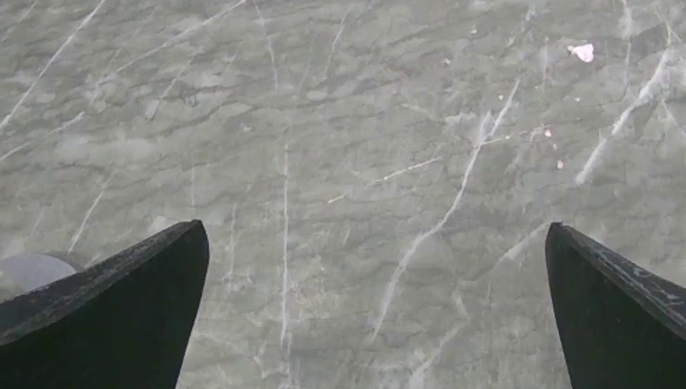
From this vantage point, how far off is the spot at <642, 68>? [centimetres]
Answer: Around 25.5 centimetres
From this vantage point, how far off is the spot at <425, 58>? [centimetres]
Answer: Around 28.1 centimetres
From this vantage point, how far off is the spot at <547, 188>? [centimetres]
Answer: Around 23.8 centimetres
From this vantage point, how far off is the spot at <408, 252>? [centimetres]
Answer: Around 23.8 centimetres
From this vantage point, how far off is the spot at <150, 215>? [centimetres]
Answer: Around 27.1 centimetres
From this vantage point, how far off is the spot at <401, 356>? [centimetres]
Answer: Around 22.0 centimetres
